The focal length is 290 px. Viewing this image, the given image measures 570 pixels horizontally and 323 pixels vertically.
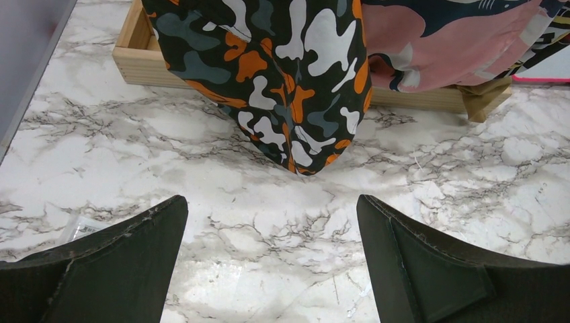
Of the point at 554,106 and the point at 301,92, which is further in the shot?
the point at 554,106

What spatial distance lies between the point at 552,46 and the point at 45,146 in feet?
1.828

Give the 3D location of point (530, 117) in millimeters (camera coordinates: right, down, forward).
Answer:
(414, -81, 489)

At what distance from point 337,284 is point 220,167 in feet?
0.656

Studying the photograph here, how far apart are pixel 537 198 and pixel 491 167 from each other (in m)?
0.074

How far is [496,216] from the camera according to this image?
39.4 centimetres

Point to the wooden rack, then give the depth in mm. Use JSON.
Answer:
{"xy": [141, 67], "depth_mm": 385}

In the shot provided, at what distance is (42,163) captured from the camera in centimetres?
34.6

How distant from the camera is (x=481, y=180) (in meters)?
0.418

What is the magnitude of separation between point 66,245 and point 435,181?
423mm

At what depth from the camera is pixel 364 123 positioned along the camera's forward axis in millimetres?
437

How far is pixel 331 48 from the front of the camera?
0.608ft

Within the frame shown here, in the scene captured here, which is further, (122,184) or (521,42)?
(122,184)

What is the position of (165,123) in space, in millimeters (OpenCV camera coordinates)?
(-166, -56, 393)

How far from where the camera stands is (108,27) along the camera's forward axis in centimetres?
45.6

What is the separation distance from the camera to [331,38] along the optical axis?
180 mm

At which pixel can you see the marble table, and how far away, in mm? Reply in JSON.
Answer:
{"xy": [470, 169], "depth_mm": 424}

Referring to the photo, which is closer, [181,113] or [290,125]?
[290,125]

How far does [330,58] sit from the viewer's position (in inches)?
7.51
